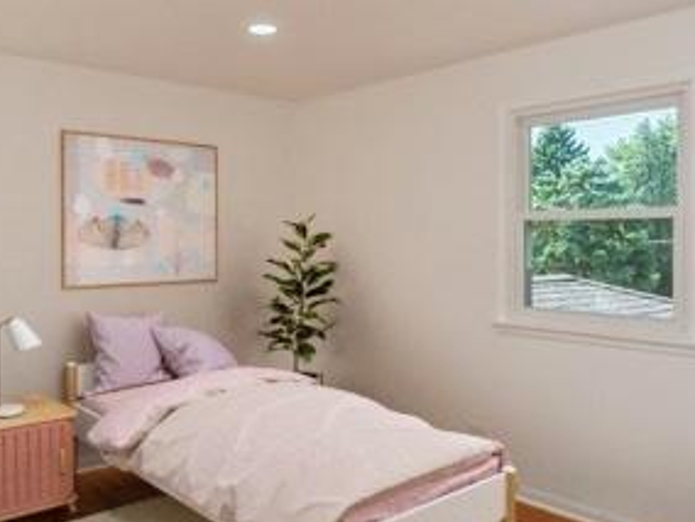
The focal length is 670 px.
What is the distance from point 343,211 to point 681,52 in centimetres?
216

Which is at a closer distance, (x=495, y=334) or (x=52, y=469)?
(x=52, y=469)

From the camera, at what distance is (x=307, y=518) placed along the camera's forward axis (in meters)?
2.26

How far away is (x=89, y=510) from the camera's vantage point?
3.30 meters

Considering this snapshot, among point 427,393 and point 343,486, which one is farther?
point 427,393

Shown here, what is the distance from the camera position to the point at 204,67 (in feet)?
12.6

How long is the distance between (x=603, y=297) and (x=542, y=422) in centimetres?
71

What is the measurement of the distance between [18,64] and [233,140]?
147 cm

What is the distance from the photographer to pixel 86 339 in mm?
3807

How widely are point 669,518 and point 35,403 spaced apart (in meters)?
3.05

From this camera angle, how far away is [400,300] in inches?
167

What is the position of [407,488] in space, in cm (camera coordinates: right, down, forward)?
(20, 82, 250)

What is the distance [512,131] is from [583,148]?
36 centimetres

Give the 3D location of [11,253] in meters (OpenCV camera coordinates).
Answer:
(-1.85, -0.04, 3.49)

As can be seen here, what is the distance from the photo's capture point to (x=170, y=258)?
4.18 metres

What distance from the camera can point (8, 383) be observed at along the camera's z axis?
3.49 m

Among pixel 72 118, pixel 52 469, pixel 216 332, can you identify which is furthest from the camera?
pixel 216 332

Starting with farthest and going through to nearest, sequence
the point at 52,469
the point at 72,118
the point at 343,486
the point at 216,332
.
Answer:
1. the point at 216,332
2. the point at 72,118
3. the point at 52,469
4. the point at 343,486

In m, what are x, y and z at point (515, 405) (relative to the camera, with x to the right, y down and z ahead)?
(0.86, 0.76, 3.70)

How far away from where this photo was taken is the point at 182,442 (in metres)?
2.86

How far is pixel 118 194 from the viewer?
392 cm

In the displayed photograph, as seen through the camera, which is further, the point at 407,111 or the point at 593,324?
the point at 407,111

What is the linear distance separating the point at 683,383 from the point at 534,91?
61.2 inches
